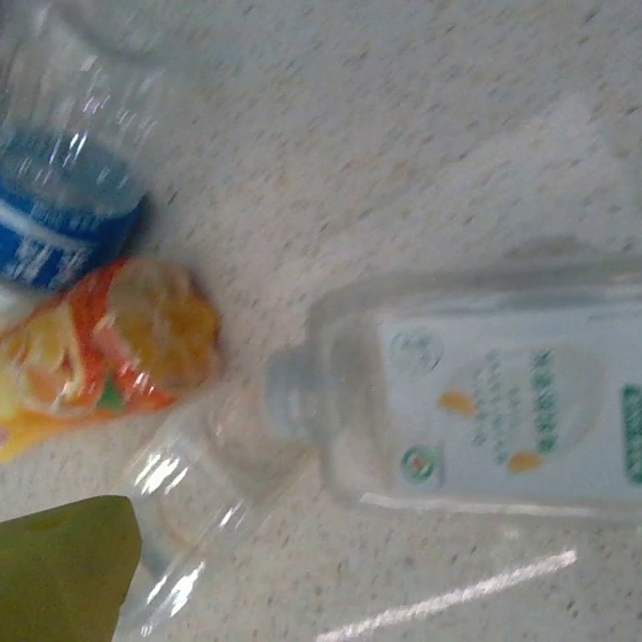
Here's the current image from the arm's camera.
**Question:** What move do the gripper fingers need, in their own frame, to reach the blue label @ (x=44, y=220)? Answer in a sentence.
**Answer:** The hand-frame displacement from the fingertips to the blue label @ (x=44, y=220) is 13.9cm left, 1.9cm up and 13.6cm forward.

